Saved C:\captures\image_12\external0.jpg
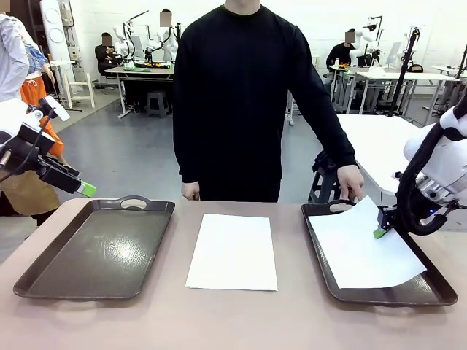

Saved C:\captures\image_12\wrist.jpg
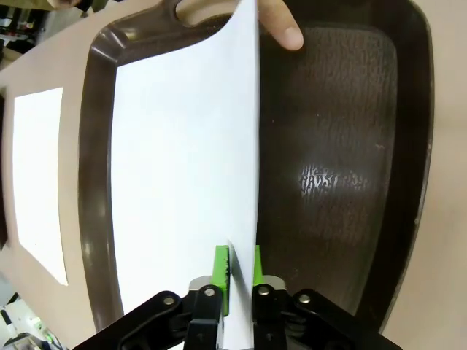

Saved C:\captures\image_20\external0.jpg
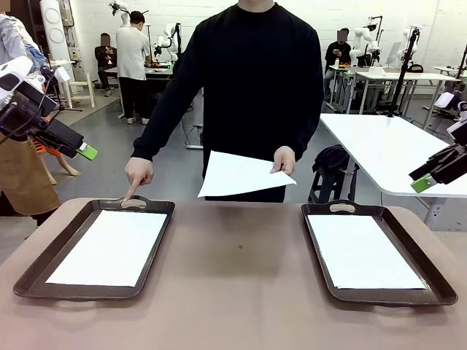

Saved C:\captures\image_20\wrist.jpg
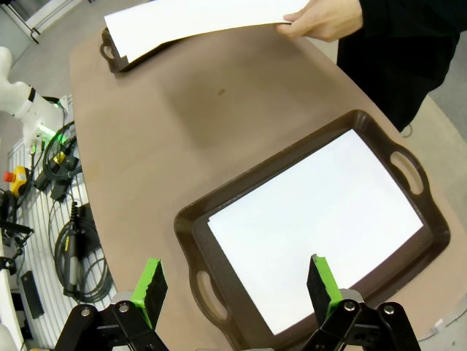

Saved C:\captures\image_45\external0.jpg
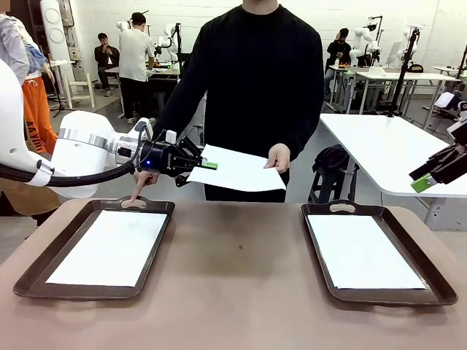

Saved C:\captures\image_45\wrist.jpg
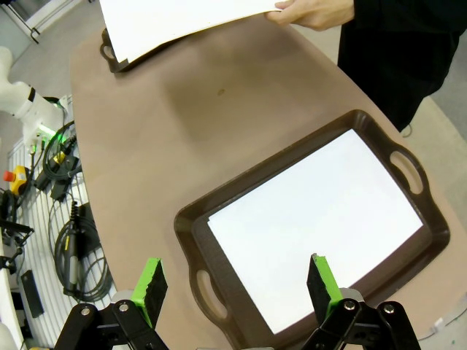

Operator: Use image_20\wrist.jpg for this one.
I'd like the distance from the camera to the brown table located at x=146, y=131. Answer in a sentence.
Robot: It's 532 mm away.
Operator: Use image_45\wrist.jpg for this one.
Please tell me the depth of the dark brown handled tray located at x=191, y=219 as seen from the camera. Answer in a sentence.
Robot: That's 431 mm.
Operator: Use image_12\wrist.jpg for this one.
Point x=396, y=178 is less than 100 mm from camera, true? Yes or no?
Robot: No
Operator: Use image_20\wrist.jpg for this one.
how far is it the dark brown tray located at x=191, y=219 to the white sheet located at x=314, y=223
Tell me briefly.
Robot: Somewhere around 199 mm.
